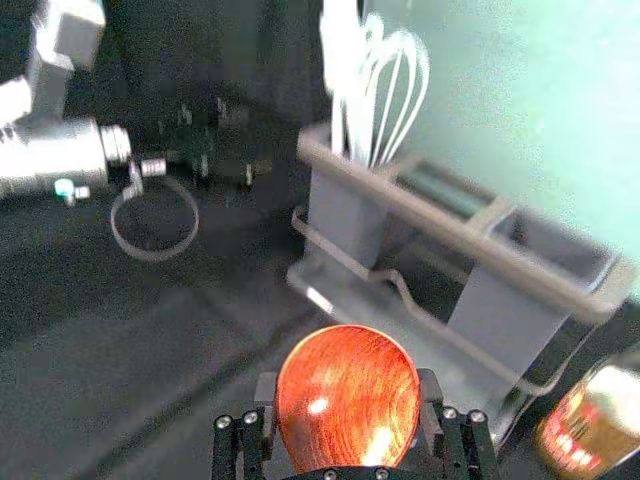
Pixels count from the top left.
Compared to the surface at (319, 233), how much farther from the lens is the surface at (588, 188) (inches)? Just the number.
13.0
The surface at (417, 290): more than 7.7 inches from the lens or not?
Yes.
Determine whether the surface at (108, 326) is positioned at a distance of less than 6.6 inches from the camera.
No.
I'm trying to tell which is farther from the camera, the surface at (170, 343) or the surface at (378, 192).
surface at (170, 343)
